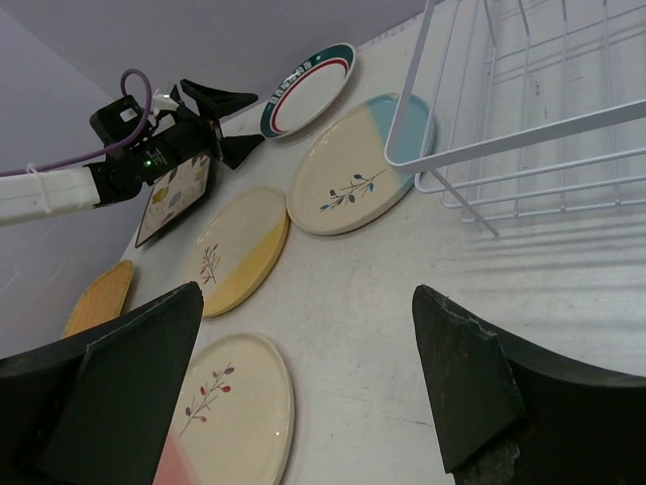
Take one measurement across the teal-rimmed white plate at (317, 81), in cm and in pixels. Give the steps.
True size ~ 20.1 cm
Edges: (264, 135), (352, 46)
Size in the image = sqrt((352 - 264)**2 + (135 - 46)**2) = 125 px
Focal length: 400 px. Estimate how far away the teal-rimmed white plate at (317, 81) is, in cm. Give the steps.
Depth = focal length * true size / size in the image = 400 * 20.1 / 125 = 64.3 cm
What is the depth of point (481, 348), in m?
0.087
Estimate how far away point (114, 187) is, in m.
0.544
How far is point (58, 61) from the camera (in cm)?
85.5
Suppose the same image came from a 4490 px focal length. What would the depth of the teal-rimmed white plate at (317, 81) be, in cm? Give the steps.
Depth = focal length * true size / size in the image = 4490 * 20.1 / 125 = 722.0 cm
